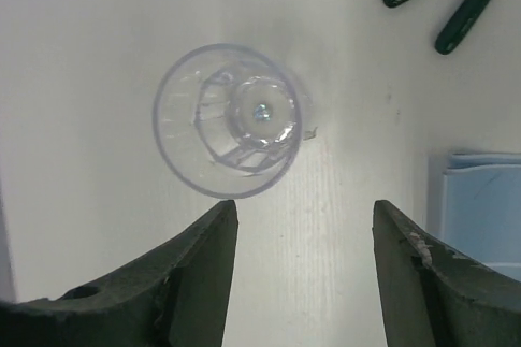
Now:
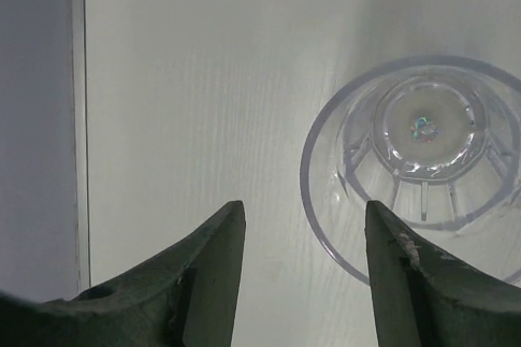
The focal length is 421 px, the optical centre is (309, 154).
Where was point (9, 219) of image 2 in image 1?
out of view
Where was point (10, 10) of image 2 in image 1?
out of view
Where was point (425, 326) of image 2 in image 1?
on the gripper
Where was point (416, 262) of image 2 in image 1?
on the gripper
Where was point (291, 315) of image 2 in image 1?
hidden
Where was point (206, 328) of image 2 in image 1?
on the gripper
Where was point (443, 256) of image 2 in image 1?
on the gripper
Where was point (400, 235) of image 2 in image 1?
on the gripper
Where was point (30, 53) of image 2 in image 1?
out of view
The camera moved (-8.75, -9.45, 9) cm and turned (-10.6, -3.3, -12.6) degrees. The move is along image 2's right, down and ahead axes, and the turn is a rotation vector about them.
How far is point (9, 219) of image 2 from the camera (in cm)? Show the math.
In image 1: out of view, so can't triangulate
Depth: about 29.5 cm
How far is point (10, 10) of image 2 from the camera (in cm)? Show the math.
In image 1: out of view, so can't triangulate
Depth: about 25.5 cm
